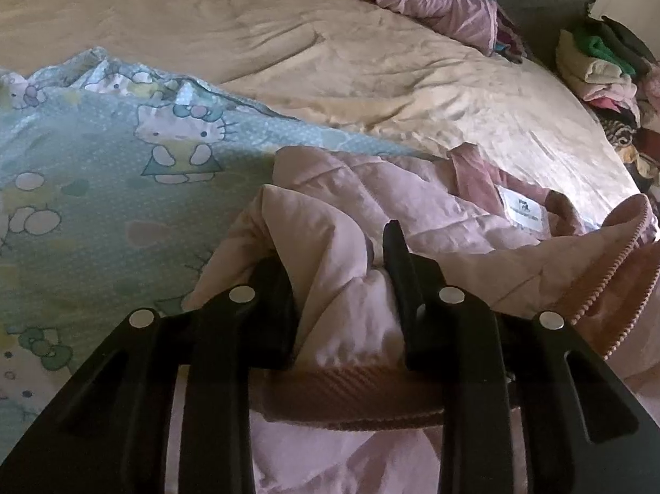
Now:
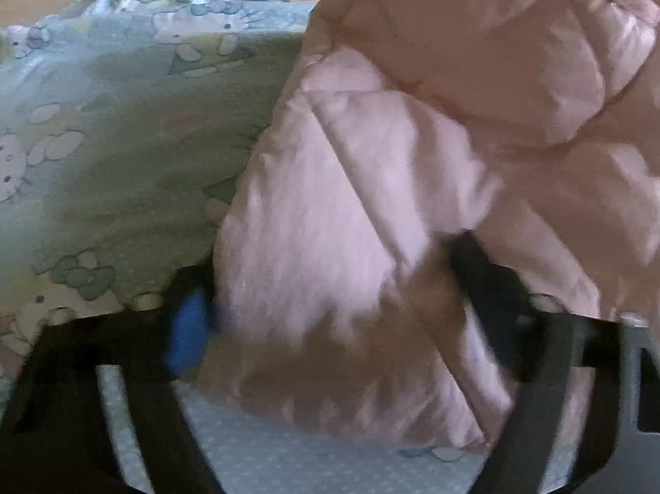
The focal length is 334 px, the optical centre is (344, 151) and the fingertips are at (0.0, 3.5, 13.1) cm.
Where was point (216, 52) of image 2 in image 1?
[189, 160]
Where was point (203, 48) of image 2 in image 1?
[177, 154]
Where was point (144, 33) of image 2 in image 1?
[128, 122]
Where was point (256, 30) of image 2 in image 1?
[229, 143]
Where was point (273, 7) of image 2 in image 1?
[251, 121]
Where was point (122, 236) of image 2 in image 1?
[81, 325]
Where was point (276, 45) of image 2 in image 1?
[246, 162]
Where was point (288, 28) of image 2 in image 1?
[260, 145]
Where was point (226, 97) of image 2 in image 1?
[189, 212]
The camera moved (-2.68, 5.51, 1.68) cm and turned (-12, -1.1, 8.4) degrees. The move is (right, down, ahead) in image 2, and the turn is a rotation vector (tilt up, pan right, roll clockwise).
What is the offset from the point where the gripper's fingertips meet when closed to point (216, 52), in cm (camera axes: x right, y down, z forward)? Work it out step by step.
In image 1: (189, 160)
Lens distortion: too large to triangulate
Depth: about 26.1 cm
Right of the camera: about -10.9 cm
Down from the camera: about -8.4 cm
From the fingertips = (right, down, depth) - fingertips = (-10.9, -8.4, 26.1) - (0.0, 3.5, 13.1) = (-10.9, -11.9, 13.0) cm
Between the fingers? no
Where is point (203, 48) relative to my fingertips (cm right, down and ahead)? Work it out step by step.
In image 1: (177, 154)
Lens distortion: too large to triangulate
Depth: about 26.0 cm
Right of the camera: about -12.2 cm
Down from the camera: about -8.8 cm
From the fingertips = (right, down, depth) - fingertips = (-12.2, -8.8, 26.0) - (0.0, 3.5, 13.1) = (-12.2, -12.3, 12.9) cm
Between the fingers? no
